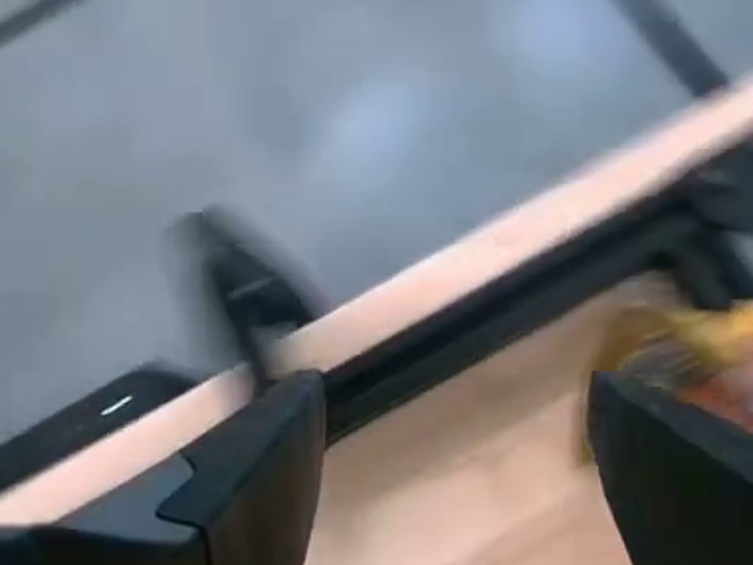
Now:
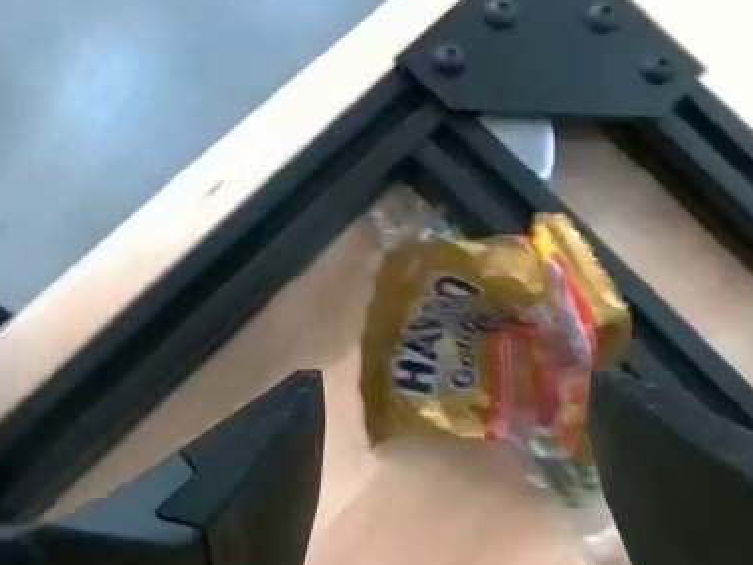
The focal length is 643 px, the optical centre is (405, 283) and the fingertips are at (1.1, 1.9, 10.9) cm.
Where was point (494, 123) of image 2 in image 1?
[747, 239]
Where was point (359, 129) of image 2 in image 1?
[633, 224]
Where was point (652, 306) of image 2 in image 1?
out of view
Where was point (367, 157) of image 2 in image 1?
[631, 245]
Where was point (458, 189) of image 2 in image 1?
[700, 283]
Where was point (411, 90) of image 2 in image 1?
[680, 200]
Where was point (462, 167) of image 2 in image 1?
[708, 267]
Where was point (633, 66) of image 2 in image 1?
out of view
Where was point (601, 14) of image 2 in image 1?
out of view
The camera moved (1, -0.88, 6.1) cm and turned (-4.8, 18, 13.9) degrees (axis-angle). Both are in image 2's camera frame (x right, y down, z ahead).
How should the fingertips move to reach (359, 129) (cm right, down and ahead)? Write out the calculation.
Match in image 1: (633, 224)
Lens distortion: small
With the camera's turn undone = (633, 224) rotated by (4.8, -18, -13.9) degrees = (399, 147)
Disparity in x = 399 - 359 = 40 px
Pixels from centre = 399 - 405 = -6 px
Depth = (focal length * move right - pixels from centre * move ahead) / disparity = (643 * 1 - (-6) * 6.1) / 40 = (643 - (-36.6)) / 40 = 679.6 / 40 = 17.0 cm
Right of the camera = (x - centre x) * depth / focal length = (359 - 405) * 17.0 / 643 = -1.2 cm
Down from the camera = (y - centre y) * depth / focal length = (129 - 283) * 17.0 / 643 = -4.1 cm
From the fingertips = (right, down, depth) - fingertips = (-1.2, -4.1, 17.0) - (1.1, 1.9, 10.9) = (-2.3, -6.0, 6.1) cm
Between the fingers? no
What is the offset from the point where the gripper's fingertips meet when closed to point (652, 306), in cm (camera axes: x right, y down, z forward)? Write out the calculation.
Match in image 1: out of view, so can't triangulate
Depth by eye ≈ 17.6 cm
Right of the camera = (x - centre x) * depth / focal length = (652 - 405) * 17.6 / 643 = 6.8 cm
Down from the camera = (y - centre y) * depth / focal length = (306 - 283) * 17.6 / 643 = 0.6 cm
From the fingertips = (right, down, depth) - fingertips = (6.8, 0.6, 17.6) - (1.1, 1.9, 10.9) = (5.7, -1.3, 6.7) cm
Between the fingers? no
